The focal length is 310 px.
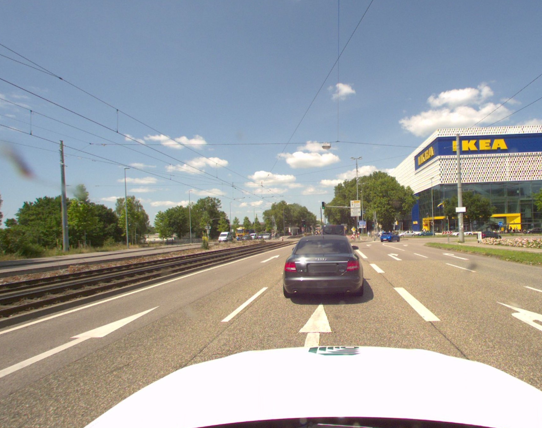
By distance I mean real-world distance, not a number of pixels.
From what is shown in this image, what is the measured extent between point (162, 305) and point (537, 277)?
10.2 metres

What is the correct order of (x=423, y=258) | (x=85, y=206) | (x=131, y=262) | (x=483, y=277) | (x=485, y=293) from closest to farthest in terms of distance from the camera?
(x=485, y=293) → (x=483, y=277) → (x=423, y=258) → (x=131, y=262) → (x=85, y=206)

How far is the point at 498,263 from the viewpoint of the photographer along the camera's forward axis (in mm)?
11724

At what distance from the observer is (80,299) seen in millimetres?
9062

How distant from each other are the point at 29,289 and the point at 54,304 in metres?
4.10

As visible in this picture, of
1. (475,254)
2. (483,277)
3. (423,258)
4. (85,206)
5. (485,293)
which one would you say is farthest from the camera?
(85,206)

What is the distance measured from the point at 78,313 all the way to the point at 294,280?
4.20 m

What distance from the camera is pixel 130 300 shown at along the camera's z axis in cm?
786

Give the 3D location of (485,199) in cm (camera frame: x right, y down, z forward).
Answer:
(5187, -380, 6648)

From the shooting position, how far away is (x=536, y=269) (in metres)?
9.69

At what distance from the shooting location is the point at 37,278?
585 inches

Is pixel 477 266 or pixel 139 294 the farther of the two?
pixel 477 266

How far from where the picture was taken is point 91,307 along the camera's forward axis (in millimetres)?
7207

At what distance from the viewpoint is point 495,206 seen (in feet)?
229

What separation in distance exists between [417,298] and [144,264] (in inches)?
700

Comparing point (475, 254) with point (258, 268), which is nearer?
point (258, 268)

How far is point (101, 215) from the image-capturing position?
89722 mm

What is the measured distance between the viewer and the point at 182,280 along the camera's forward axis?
1073cm

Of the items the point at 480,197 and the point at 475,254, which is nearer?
the point at 475,254

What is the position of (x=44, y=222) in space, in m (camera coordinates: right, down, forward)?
(-48.67, 2.10, 79.58)

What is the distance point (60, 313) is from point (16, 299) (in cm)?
371

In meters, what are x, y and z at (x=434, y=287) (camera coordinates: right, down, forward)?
(4.27, 1.87, 7.30)

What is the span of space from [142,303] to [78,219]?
39935mm
